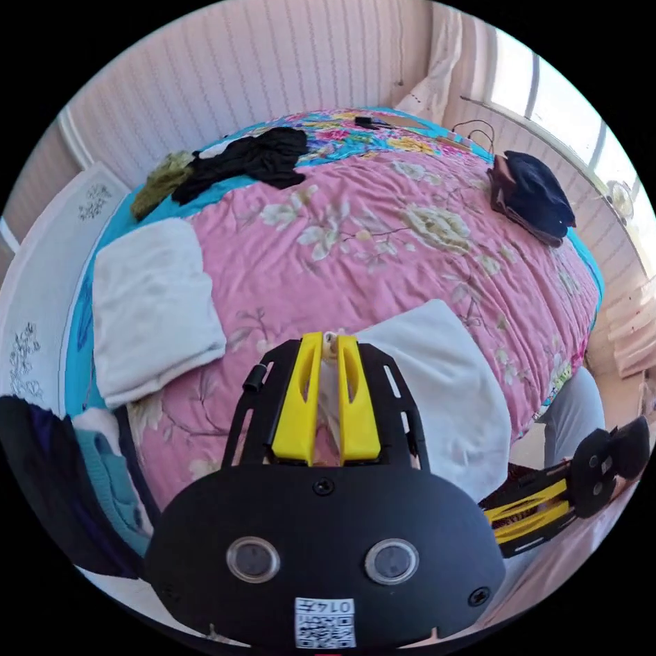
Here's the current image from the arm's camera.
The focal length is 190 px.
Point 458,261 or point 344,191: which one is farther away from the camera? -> Point 344,191 sits farther back.
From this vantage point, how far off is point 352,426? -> I'd say 0.07 meters.
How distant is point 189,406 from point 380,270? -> Best guess: 0.42 meters.
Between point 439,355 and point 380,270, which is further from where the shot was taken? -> Point 380,270 lies farther out.
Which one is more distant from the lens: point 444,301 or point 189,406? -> point 444,301
